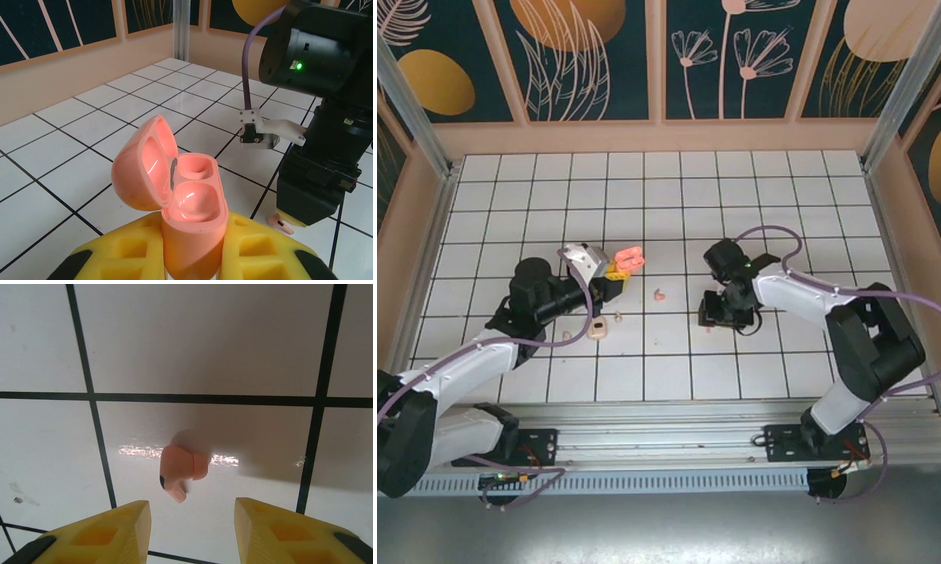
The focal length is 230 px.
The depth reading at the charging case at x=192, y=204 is 8.1 centimeters.
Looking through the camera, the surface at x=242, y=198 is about 34.1 centimeters away.
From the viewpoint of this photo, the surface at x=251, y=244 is 7.0 centimeters away.
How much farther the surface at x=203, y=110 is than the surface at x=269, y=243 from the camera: 47.3 centimeters.
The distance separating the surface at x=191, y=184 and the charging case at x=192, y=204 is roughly 0.9 centimeters.
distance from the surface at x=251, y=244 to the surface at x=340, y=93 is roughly 19.4 centimeters
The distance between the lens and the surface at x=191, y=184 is 8.8 centimeters.
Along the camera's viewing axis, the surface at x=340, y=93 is 20.4 centimeters out.
